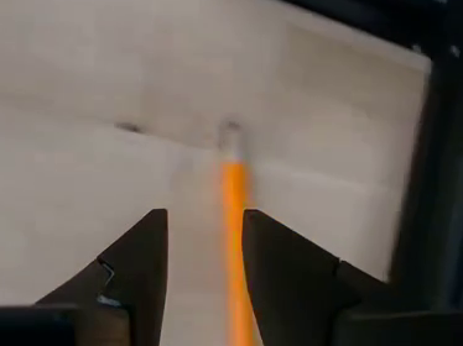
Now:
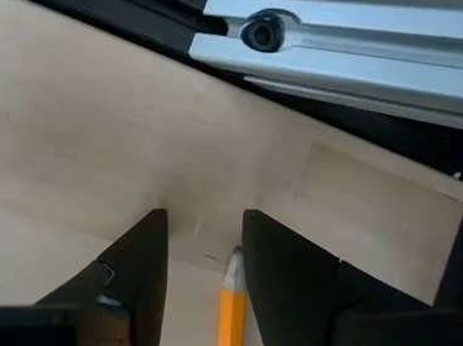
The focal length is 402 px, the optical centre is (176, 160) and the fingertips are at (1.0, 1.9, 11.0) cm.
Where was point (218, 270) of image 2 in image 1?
[212, 148]
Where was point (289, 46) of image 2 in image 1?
out of view
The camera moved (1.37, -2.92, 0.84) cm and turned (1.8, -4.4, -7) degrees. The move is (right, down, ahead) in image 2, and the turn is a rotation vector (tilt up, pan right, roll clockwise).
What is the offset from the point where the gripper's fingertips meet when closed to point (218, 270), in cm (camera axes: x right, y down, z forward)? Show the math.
Match in image 1: (212, 148)
Lens distortion: small
Without the rotation = (212, 148) rotated by (-1.8, 4.4, 7) degrees = (244, 167)
Parallax in y = 167 - 270 = -103 px
Pixels from centre = 167 - 160 = 7 px
Depth = (focal length * move down - pixels from centre * move ahead) / parallax = (402 * (-2.92) - 7 * 0.84) / (-103) = (-1173.84 - 5.88) / (-103) = -1179.72 / (-103) = 11.5 cm
Right of the camera = (x - centre x) * depth / focal length = (218 - 176) * 11.5 / 402 = 1.2 cm
Down from the camera = (y - centre y) * depth / focal length = (270 - 160) * 11.5 / 402 = 3.1 cm
From the fingertips = (right, down, depth) - fingertips = (1.2, 3.1, 11.5) - (1.0, 1.9, 11.0) = (0.2, 1.2, 0.5) cm
Would closing now pinch that exact spot? maybe
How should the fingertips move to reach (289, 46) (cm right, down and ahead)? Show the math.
Match in image 1: out of view, so can't triangulate
Estimated depth: about 10.1 cm
Right of the camera = (x - centre x) * depth / focal length = (289 - 176) * 10.1 / 402 = 2.8 cm
Down from the camera = (y - centre y) * depth / focal length = (46 - 160) * 10.1 / 402 = -2.9 cm
From the fingertips = (right, down, depth) - fingertips = (2.8, -2.9, 10.1) - (1.0, 1.9, 11.0) = (1.8, -4.8, -0.9) cm
Would closing now pinch that exact spot? no
